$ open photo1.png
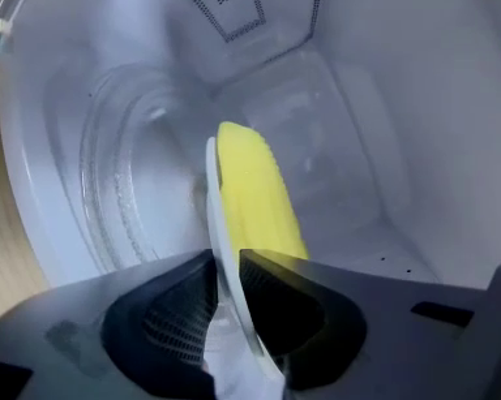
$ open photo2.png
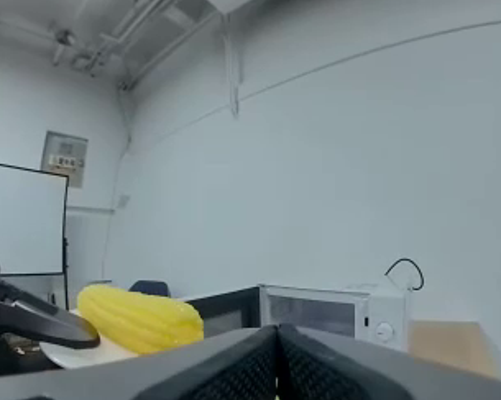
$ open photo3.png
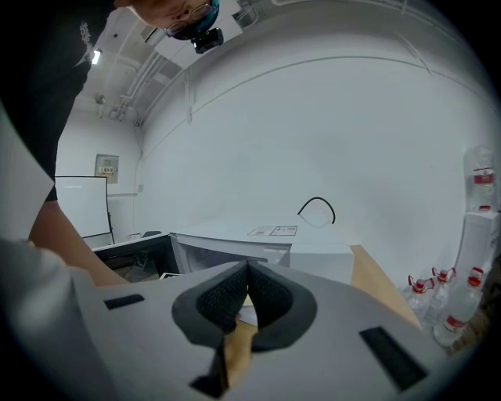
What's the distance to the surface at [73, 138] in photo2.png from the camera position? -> ~225.1 cm
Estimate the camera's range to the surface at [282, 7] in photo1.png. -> ~13.7 cm
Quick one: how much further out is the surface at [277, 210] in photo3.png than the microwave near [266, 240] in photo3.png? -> ~50.1 cm
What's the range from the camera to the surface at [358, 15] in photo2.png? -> ~111.1 cm
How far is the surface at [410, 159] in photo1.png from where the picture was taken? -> ~17.9 cm
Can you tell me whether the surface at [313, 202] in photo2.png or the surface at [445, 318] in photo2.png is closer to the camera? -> the surface at [445, 318] in photo2.png
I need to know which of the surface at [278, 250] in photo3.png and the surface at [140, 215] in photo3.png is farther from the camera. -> the surface at [140, 215] in photo3.png
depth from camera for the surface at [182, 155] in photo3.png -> ~104.8 cm
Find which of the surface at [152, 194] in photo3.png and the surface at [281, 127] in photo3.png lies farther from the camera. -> the surface at [152, 194] in photo3.png
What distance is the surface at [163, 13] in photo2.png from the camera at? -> ~177.1 cm
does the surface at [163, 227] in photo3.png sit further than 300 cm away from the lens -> no
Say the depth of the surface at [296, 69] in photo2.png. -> ~133.0 cm
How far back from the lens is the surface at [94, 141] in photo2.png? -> ~240.4 cm
